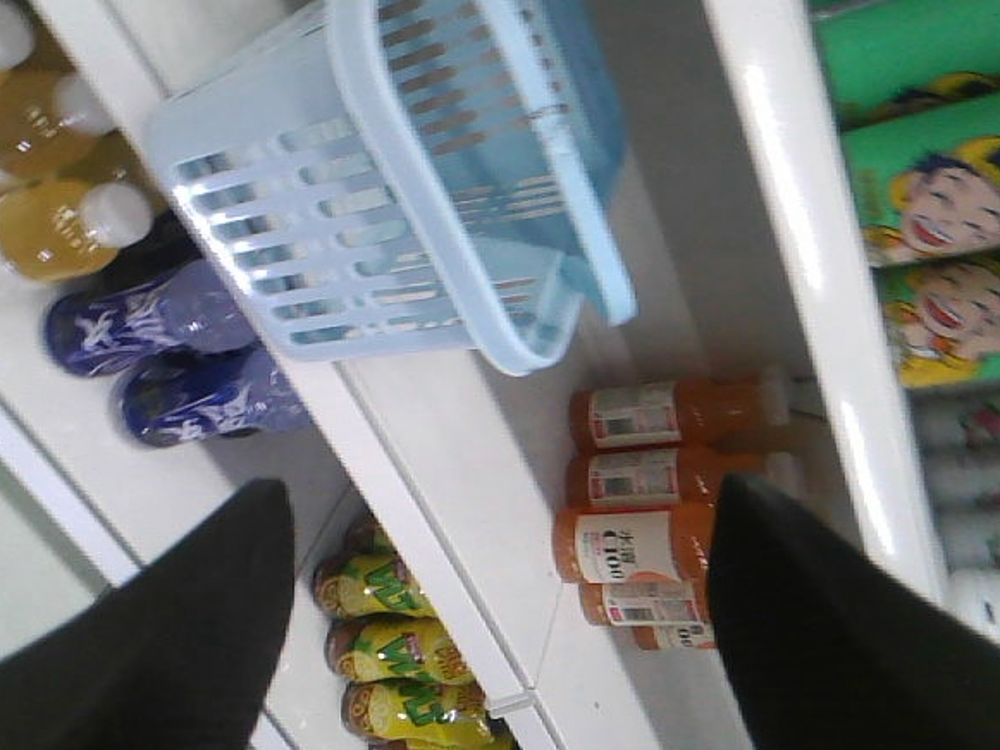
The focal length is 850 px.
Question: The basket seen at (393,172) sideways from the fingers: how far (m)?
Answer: 0.038 to the left

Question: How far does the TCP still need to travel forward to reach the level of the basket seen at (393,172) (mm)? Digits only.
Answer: 203

